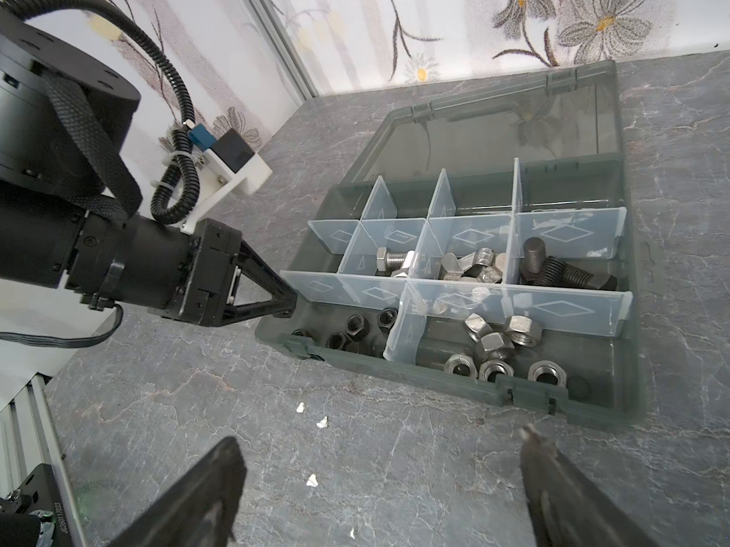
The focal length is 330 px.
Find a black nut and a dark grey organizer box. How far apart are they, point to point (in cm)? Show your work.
Black nut: at (357, 325), depth: about 32.6 cm
Dark grey organizer box: at (466, 182), depth: about 32.4 cm
Gap across the image: about 17.1 cm
Depth gap = 32.6 - 32.4 = 0.2 cm
Total distance = sqrt(gap across the image^2 + depth gap^2) = sqrt(17.1^2 + 0.2^2) = 17.1 cm
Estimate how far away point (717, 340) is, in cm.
20.8
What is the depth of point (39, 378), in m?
0.533
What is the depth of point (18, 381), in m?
0.524
